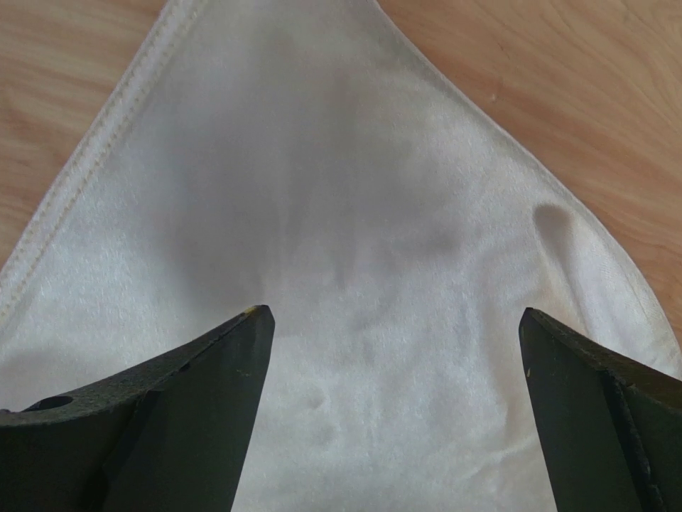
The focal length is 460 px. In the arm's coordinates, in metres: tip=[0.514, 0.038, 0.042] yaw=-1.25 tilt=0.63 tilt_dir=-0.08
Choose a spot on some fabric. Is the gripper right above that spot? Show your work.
Fabric: at (292, 178)
Spot straight below the gripper: (377, 291)
Gap right in the image ≈ -0.029 m
Gap up in the image ≈ 0.043 m
Image right, in the arm's axes = (cos(yaw), sin(yaw)) = (cos(-1.25), sin(-1.25)) = (0.315, -0.949)
Image up, in the arm's axes = (-sin(yaw), cos(yaw)) = (0.949, 0.315)
Move = gap right × image right + gap up × image up = -0.029 × (0.315, -0.949) + 0.043 × (0.949, 0.315) = (0.032, 0.041) m
New position = tip + move = (0.514, 0.038) + (0.032, 0.041) = (0.546, 0.079) m
Distance to move = √(0.032² + 0.041²) = 0.052 m
Lined up (within 0.02 m)? 0.052 ≥ 0.02, so no
